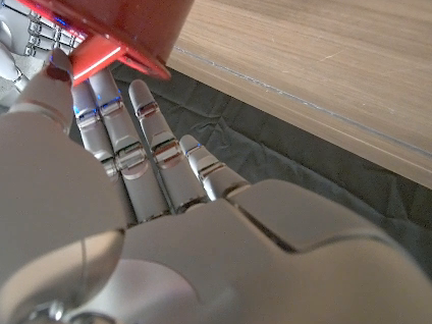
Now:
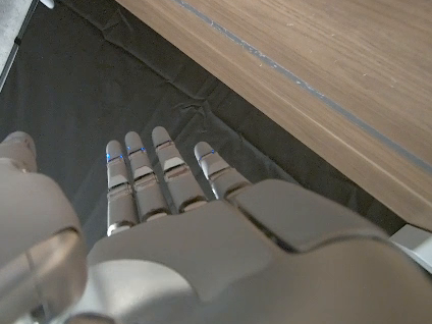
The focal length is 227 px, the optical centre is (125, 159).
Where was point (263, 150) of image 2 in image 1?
[287, 155]
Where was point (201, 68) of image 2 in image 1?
[210, 88]
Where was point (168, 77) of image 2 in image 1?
[180, 102]
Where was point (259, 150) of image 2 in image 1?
[283, 155]
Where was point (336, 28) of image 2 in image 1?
[326, 77]
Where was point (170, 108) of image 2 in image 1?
[188, 130]
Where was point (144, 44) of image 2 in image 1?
[152, 76]
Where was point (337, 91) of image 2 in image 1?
[344, 111]
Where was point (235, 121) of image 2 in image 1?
[254, 132]
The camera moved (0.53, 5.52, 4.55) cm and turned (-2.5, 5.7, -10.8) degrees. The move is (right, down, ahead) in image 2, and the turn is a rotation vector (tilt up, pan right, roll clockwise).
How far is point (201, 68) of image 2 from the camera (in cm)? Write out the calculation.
Match in image 1: (210, 88)
Lens distortion: small, but non-square pixels can throw off triangulation
Depth ≈ 62.1 cm
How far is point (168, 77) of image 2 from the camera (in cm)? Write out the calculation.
Match in image 1: (180, 102)
Lens distortion: small, but non-square pixels can throw off triangulation
Depth ≈ 66.2 cm
